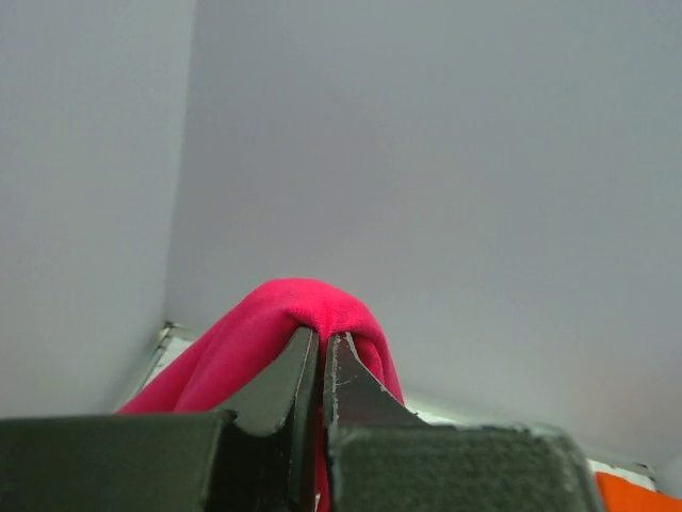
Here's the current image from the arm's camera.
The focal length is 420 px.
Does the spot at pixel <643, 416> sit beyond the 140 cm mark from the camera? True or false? False
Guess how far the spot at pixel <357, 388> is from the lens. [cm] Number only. 8.5
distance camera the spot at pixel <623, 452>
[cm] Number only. 97.4
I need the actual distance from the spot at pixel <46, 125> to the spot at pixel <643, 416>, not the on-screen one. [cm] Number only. 115.5
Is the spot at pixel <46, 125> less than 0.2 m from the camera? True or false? False
